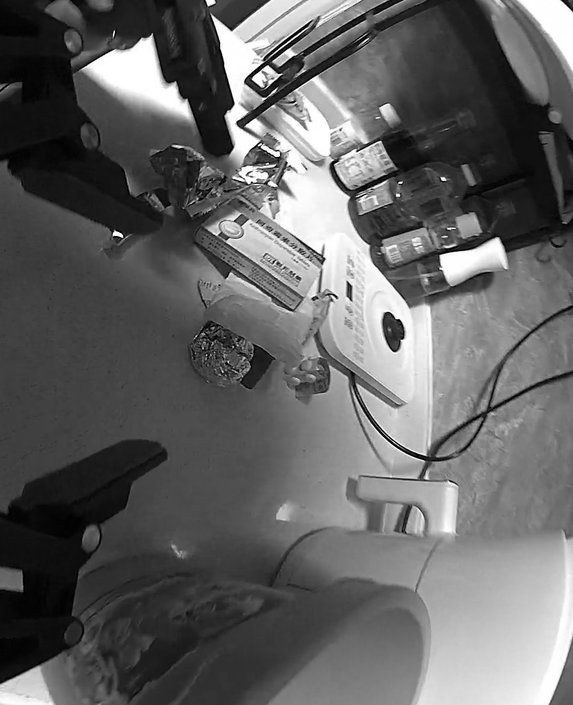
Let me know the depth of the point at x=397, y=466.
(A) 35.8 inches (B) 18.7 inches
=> (B) 18.7 inches
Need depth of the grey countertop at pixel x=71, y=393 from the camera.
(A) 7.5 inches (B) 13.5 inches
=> (A) 7.5 inches
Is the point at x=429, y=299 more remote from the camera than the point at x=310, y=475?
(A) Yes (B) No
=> (A) Yes
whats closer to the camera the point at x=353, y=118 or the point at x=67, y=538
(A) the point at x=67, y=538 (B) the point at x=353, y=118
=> (A) the point at x=67, y=538
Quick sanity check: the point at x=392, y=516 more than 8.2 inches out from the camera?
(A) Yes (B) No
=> (A) Yes
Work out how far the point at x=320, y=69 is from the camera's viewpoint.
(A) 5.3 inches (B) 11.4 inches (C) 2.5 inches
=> (B) 11.4 inches
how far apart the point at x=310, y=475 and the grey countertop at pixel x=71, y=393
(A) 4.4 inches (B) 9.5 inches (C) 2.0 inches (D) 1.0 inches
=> (B) 9.5 inches
